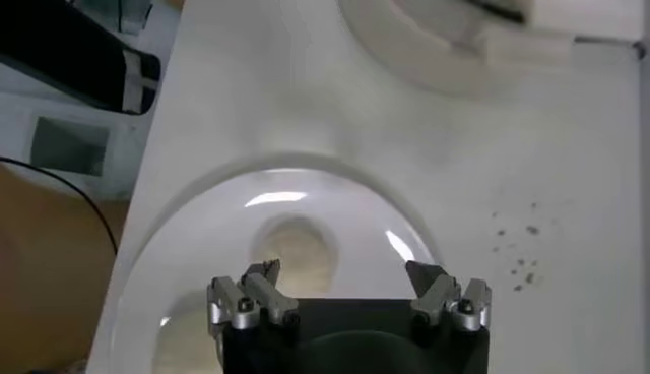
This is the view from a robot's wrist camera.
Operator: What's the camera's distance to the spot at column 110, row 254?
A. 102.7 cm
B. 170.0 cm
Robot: A. 102.7 cm
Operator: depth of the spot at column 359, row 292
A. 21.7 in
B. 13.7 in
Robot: B. 13.7 in
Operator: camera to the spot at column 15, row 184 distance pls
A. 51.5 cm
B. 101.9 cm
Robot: B. 101.9 cm
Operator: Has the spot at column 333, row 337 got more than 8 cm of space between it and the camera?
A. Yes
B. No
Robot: A. Yes
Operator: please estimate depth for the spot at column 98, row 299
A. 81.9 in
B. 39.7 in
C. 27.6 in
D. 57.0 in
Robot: B. 39.7 in
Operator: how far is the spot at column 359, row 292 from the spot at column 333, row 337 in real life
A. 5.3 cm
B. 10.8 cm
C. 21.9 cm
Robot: C. 21.9 cm
